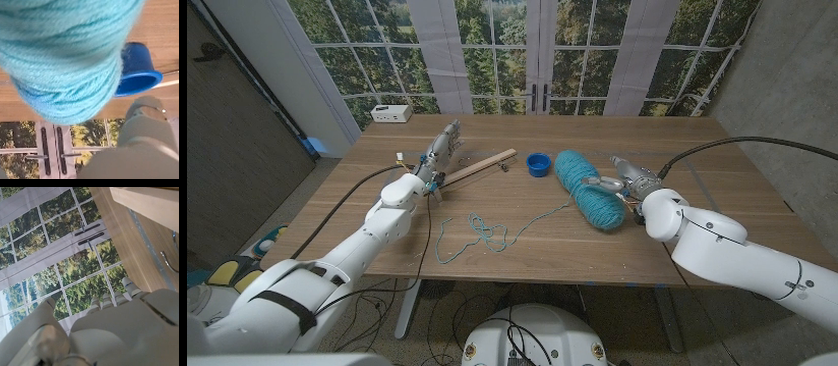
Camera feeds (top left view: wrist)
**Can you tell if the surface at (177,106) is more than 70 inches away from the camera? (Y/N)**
N

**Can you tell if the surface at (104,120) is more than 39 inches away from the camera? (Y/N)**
N

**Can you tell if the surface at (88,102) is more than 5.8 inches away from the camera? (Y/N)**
Y

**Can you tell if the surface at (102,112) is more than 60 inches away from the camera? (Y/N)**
N

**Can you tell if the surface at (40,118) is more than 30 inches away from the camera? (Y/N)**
N

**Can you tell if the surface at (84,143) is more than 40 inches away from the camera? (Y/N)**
N

